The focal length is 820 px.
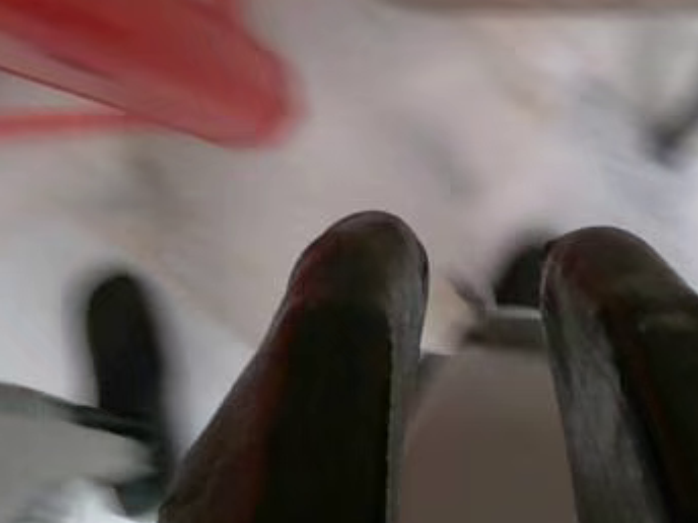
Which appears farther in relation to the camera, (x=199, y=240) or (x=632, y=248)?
(x=199, y=240)

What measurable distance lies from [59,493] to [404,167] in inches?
12.66

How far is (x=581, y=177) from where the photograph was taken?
0.605 m

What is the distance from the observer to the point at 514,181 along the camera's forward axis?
616 millimetres

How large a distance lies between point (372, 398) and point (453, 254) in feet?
1.882

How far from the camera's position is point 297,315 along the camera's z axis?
0.239 ft

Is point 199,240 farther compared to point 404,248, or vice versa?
point 199,240

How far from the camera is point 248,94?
0.570 metres

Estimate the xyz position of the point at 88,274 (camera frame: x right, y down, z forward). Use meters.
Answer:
(-0.211, 0.009, 0.692)

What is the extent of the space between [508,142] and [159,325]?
31.7 centimetres

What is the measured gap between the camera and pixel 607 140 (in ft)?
1.959

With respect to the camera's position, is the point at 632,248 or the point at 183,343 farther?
the point at 183,343

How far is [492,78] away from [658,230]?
0.570 ft

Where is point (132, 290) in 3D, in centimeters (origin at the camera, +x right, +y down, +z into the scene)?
(-17.0, 2.2, 66.9)

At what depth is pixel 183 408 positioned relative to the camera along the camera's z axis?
0.691 m

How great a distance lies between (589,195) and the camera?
0.606 m

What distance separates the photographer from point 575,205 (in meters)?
0.609

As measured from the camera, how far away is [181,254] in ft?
2.208

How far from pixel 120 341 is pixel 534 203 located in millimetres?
321

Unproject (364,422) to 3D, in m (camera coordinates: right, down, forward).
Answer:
(0.001, 0.012, 0.063)

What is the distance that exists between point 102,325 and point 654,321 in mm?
595
